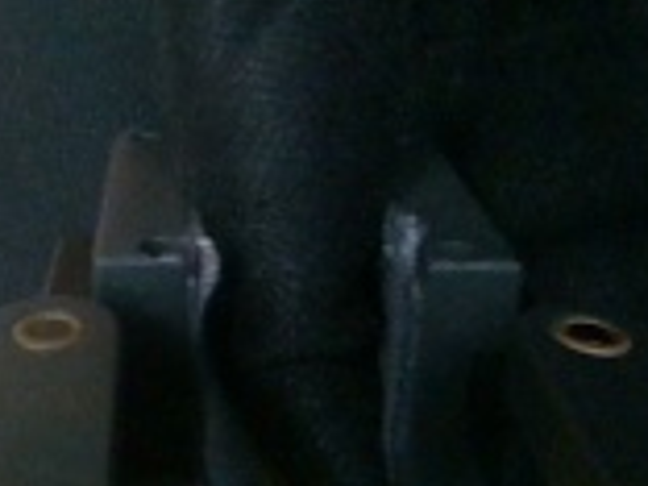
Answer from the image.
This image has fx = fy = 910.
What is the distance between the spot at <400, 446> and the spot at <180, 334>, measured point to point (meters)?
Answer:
0.02
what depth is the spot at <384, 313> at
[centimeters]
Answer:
9
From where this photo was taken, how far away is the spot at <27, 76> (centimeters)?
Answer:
13
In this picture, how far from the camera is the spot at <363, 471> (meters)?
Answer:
0.09
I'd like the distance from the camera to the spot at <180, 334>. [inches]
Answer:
3
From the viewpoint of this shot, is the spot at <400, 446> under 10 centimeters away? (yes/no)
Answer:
yes
